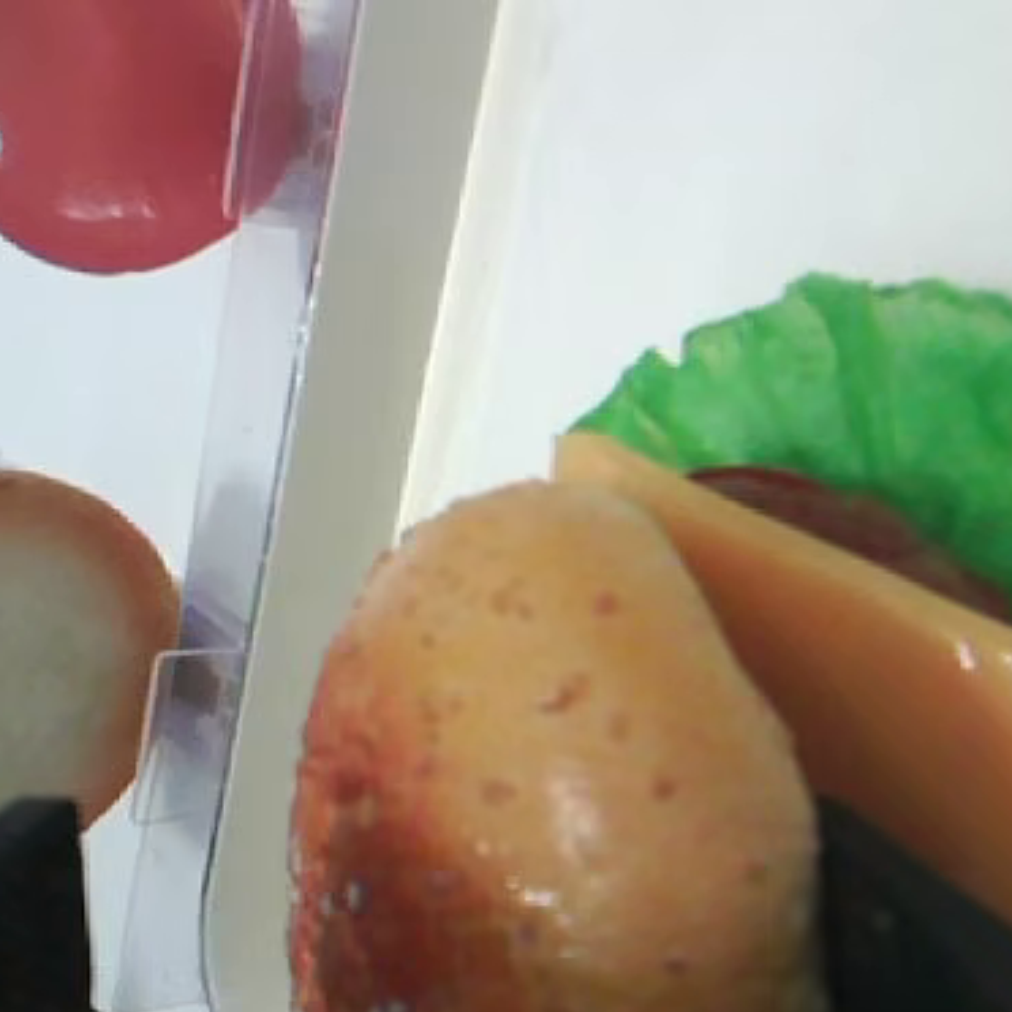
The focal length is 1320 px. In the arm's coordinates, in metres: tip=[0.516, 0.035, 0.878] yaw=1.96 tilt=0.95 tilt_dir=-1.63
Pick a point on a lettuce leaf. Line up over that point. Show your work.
Lettuce leaf: pixel (926, 395)
Spot straight below the gripper: (419, 883)
Error right in the image ≈ 0.010 m
Error up in the image ≈ 0.050 m
Image right, in the arm's axes = (cos(yaw), sin(yaw)) = (cos(1.96), sin(1.96)) = (-0.379, 0.925)
Image up, in the arm's axes = (-sin(yaw), cos(yaw)) = (-0.925, -0.379)
Move = error right × image right + error up × image up = 0.010 × (-0.379, 0.925) + 0.050 × (-0.925, -0.379) = (-0.050, -0.010) m
Goal = tip + move = (0.516, 0.035) + (-0.050, -0.010) = (0.466, 0.025) m
Distance to move = √((-0.050)² + (-0.010)²) = 0.051 m
Already lined up (within 0.02 m)? 0.051 ≥ 0.02, so no
